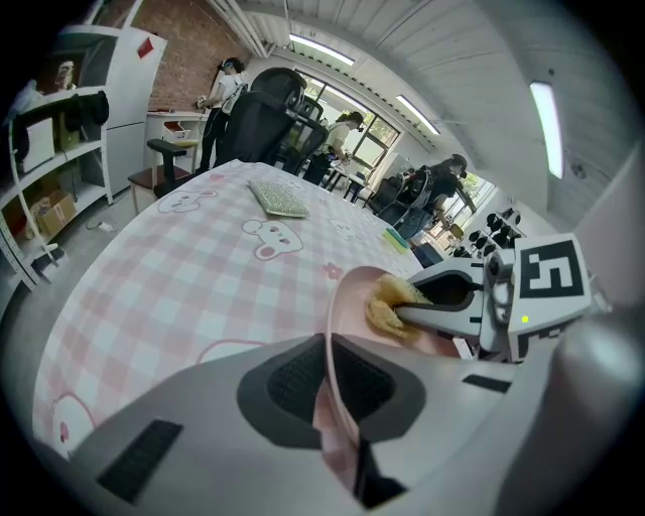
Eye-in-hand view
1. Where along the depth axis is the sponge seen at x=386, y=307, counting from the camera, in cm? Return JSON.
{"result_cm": 16.0}
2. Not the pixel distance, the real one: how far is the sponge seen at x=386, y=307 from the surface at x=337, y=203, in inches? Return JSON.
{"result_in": 14.9}
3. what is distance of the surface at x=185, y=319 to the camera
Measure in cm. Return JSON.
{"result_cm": 8.9}
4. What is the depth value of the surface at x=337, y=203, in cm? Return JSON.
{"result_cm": 45.9}
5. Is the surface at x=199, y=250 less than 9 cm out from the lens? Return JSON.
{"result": false}
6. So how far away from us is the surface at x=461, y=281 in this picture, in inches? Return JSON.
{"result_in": 5.3}
